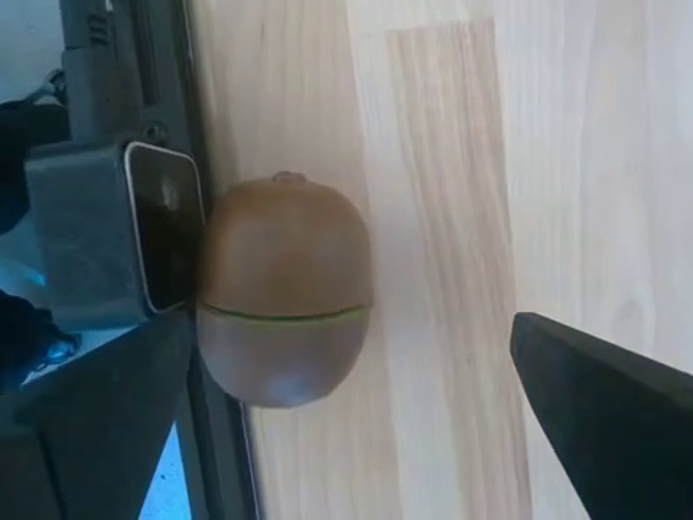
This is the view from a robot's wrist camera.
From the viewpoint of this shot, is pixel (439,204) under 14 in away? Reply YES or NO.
YES

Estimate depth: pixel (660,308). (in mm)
That's 167 mm.

